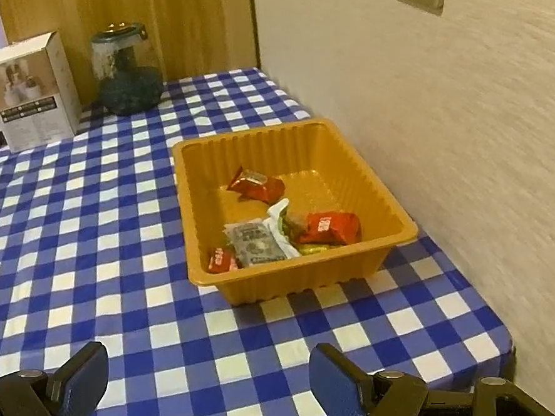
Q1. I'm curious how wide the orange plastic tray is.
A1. 0.216 m

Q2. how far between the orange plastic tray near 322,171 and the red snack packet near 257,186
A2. 0.099 m

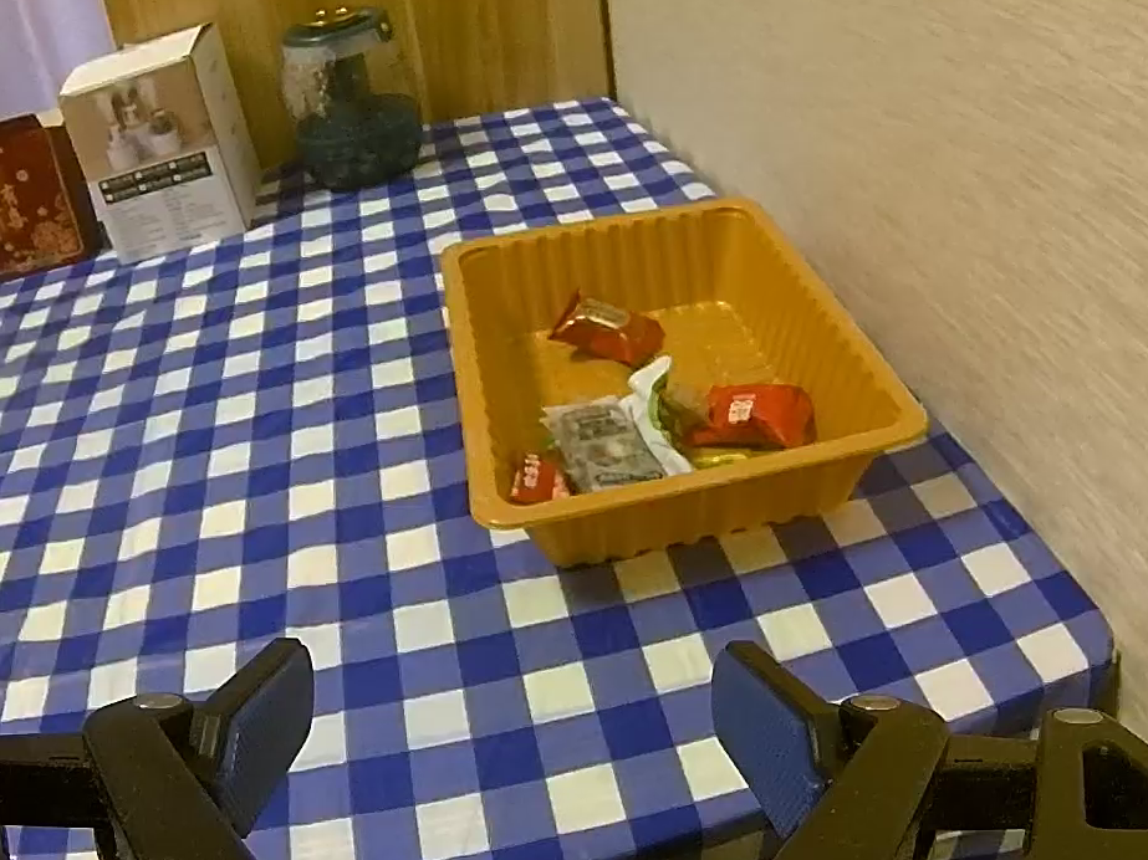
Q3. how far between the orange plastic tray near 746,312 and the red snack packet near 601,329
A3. 0.101 m

